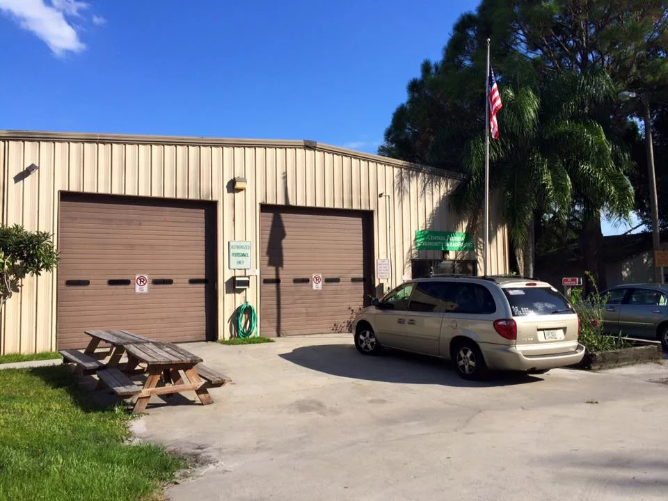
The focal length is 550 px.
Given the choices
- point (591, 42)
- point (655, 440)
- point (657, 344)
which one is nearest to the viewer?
point (655, 440)

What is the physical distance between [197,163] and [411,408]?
858 centimetres

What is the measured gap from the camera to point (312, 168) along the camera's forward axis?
1503 cm

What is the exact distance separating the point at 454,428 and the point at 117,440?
12.0 ft

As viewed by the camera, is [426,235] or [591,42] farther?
[591,42]

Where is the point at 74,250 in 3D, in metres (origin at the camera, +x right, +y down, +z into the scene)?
(-5.69, 0.01, 12.09)

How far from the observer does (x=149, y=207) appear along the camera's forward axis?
1299 centimetres

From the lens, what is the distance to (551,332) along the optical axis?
28.0 feet

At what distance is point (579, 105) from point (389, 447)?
1595 centimetres

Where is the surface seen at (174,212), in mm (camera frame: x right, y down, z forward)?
(-3843, -913, 13281)

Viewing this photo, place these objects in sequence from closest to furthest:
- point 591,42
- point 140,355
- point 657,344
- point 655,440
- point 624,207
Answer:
point 655,440
point 140,355
point 657,344
point 624,207
point 591,42

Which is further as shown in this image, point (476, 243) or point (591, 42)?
point (591, 42)

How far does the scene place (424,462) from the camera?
5090 mm

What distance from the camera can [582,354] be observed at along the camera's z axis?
8812 mm

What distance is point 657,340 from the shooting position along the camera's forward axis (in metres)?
12.6

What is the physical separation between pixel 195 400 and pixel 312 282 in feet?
24.9

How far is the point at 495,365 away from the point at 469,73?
49.2ft

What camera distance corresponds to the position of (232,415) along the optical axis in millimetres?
7023

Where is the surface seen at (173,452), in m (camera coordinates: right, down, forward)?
(-1.59, 2.01, 5.48)

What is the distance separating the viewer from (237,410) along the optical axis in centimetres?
724

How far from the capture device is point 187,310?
43.7 feet

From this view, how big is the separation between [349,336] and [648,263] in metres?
19.3

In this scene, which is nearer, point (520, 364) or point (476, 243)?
point (520, 364)
